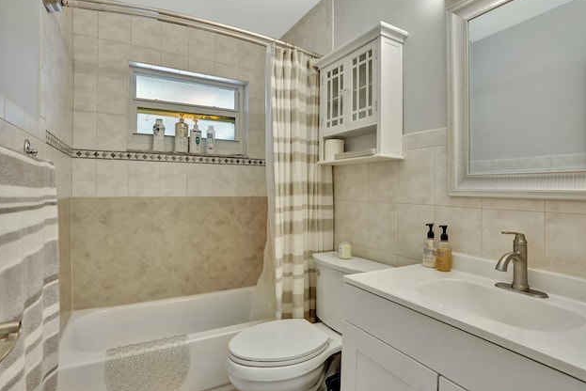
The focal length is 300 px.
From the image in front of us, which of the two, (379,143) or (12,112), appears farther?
(379,143)

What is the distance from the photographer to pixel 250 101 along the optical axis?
7.93 ft

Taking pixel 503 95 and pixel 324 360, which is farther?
pixel 324 360

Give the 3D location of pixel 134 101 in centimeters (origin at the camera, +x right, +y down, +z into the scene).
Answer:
(-113, -67, 212)

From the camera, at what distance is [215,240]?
7.43 feet

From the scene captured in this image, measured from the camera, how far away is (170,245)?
212cm

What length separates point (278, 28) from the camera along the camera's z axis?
235 cm

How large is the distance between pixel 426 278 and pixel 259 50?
214 cm

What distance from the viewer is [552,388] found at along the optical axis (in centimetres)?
56

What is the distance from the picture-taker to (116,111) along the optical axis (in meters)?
1.99

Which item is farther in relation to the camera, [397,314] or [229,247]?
[229,247]

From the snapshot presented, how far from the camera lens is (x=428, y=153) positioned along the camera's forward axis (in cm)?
134

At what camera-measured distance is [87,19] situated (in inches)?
74.0

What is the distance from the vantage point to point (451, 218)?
1250 mm

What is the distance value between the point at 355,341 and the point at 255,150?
1.72 m

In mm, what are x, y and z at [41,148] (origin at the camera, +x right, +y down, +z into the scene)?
(-996, -185, 1184)

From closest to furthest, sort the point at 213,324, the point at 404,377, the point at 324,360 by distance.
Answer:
the point at 404,377
the point at 324,360
the point at 213,324

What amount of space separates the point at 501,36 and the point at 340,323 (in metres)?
1.44

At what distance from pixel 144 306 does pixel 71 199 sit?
0.82 meters

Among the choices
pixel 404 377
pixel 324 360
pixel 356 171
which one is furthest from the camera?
pixel 356 171

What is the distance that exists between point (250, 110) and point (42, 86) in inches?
55.2

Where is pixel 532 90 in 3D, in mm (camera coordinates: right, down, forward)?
(810, -354, 999)

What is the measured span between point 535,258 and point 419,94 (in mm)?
822
